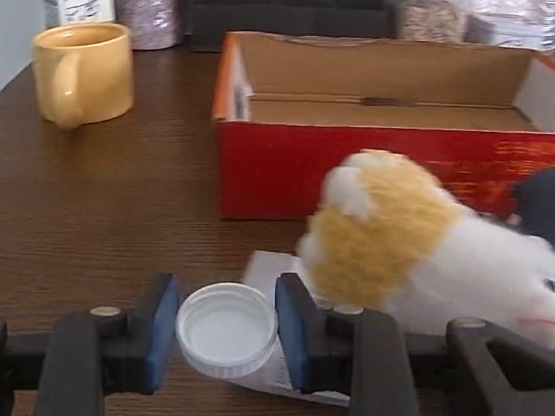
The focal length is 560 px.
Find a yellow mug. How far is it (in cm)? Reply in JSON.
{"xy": [80, 62], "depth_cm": 47.9}
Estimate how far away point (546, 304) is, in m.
0.17
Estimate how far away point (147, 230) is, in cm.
35.6
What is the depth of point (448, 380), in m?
0.09
